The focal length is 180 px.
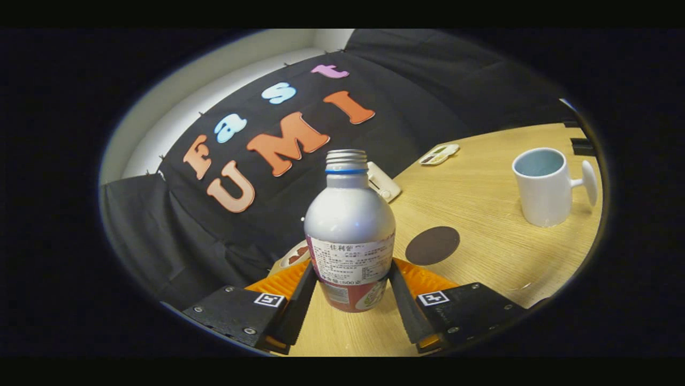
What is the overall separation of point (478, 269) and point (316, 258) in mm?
159

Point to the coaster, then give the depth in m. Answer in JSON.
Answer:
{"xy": [432, 245], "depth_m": 0.213}

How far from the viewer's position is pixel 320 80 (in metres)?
0.62

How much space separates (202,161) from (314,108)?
66.3 cm

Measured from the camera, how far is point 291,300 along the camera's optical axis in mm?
78

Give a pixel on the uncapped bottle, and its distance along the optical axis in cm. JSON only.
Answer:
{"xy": [350, 230], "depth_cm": 9.5}

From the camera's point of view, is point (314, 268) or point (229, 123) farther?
point (229, 123)

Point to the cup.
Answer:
(545, 185)

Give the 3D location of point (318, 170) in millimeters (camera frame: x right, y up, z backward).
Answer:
(-121, 147, -748)

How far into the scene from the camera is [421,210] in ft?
1.04

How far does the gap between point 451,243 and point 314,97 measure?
79.6 cm

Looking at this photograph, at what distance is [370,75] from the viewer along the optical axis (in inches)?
24.66

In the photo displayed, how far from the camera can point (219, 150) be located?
0.67m

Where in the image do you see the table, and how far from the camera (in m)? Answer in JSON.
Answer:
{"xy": [481, 214], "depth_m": 0.181}

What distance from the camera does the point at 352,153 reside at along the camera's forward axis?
10.1 centimetres

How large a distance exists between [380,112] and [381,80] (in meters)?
0.20

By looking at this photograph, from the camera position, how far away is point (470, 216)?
0.20m

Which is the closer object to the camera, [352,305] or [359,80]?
[352,305]

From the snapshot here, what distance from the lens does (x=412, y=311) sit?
65mm

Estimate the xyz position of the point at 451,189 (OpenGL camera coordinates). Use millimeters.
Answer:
(197, 23, -286)

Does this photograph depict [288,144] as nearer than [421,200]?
No
